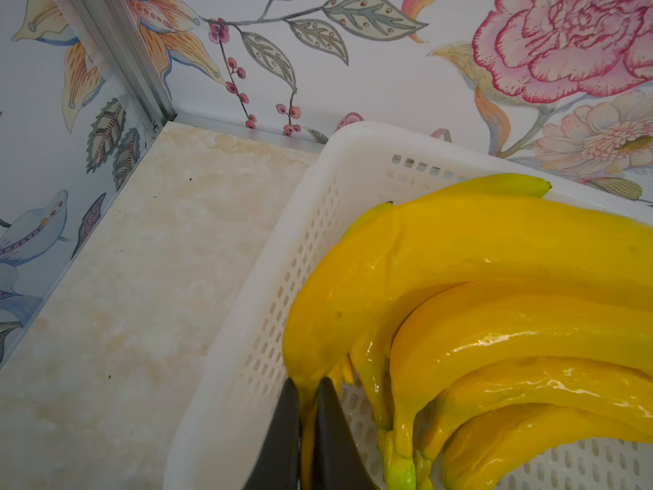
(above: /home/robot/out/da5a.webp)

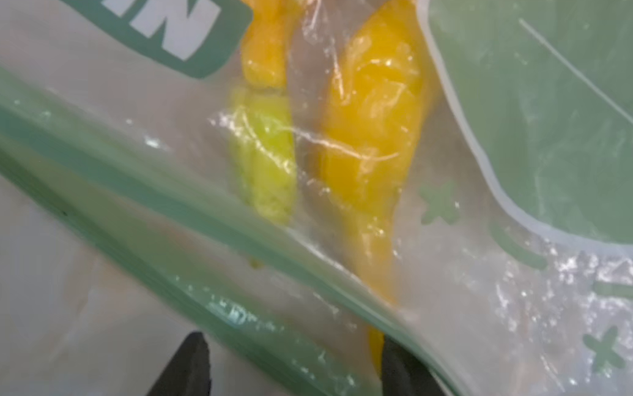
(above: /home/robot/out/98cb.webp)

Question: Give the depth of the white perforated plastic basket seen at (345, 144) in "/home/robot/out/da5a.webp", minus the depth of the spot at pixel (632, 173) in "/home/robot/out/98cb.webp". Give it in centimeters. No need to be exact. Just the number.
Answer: 8

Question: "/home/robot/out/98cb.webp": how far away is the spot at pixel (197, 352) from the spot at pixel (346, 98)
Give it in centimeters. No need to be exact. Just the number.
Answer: 7

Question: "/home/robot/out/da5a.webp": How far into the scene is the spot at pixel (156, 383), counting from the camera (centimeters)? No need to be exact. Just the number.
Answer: 23

